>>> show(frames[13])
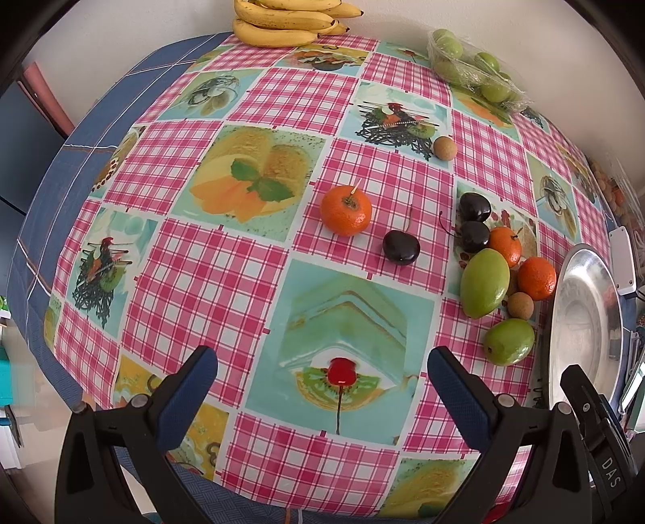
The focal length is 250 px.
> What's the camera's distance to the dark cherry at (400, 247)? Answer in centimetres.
16.7 cm
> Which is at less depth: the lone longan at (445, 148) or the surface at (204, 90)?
the lone longan at (445, 148)
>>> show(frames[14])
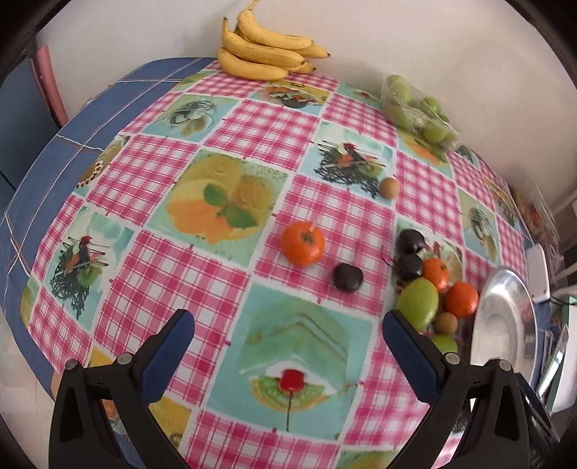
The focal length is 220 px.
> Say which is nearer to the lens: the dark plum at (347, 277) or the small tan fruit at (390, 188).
the dark plum
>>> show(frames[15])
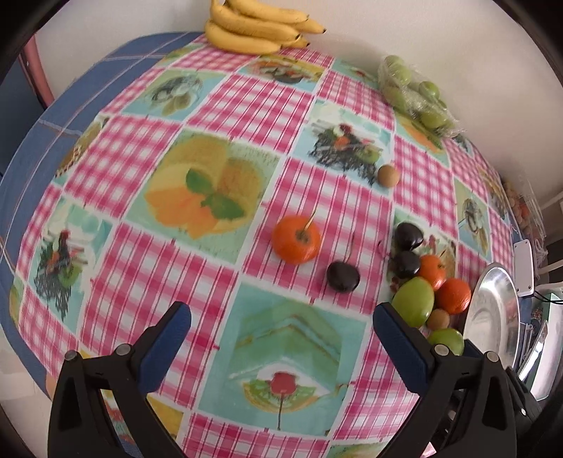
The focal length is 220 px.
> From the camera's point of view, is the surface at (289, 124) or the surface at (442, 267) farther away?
the surface at (289, 124)
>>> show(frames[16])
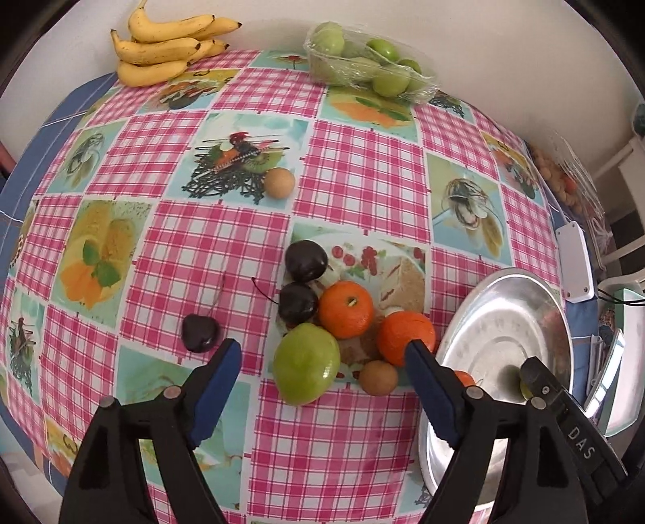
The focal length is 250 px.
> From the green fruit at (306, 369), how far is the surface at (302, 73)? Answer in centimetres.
36.4 cm
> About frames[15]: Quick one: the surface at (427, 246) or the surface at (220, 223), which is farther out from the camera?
the surface at (427, 246)
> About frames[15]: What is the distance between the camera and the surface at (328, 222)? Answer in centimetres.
19.3 cm
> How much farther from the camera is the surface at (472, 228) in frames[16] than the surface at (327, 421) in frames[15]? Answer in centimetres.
8.5 cm
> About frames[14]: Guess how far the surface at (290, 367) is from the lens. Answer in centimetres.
15.9 cm
